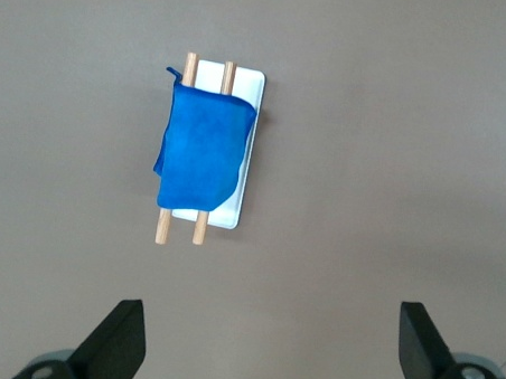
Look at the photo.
1. How far forward of the tool tip is the towel at (200, 150), along the tool axis?
(a) 15 in
(b) 29 in
a
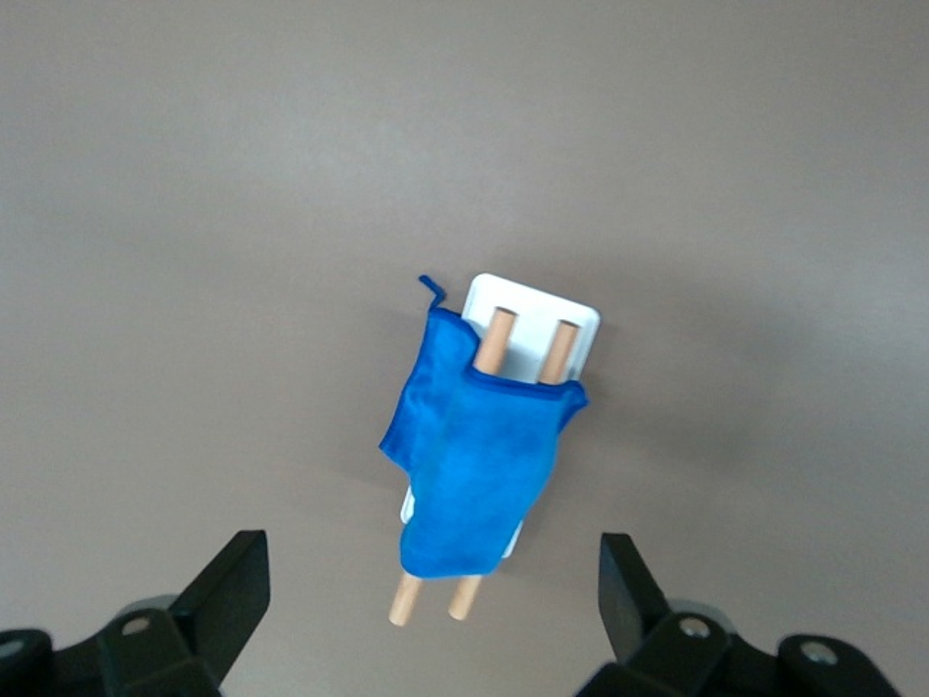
2. How far forward of the tool tip is the rods at (494, 340), along the tool axis?
(a) 7 in
(b) 12 in
(c) 4 in
(d) 3 in
a
